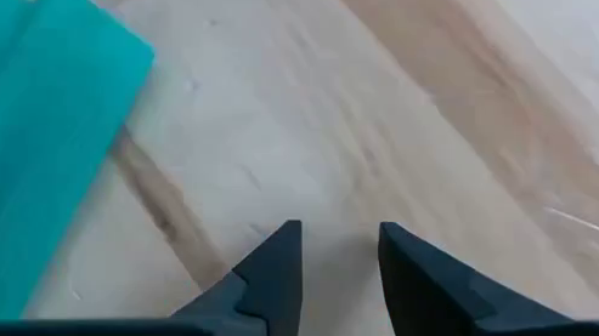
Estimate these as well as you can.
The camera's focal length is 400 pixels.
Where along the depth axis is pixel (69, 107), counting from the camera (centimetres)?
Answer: 11.6
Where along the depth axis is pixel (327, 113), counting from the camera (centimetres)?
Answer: 11.9
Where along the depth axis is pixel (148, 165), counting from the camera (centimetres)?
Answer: 11.7
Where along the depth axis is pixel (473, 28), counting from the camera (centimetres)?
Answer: 12.4
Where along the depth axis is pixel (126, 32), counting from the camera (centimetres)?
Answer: 12.0
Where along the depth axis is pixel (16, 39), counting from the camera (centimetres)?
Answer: 12.0
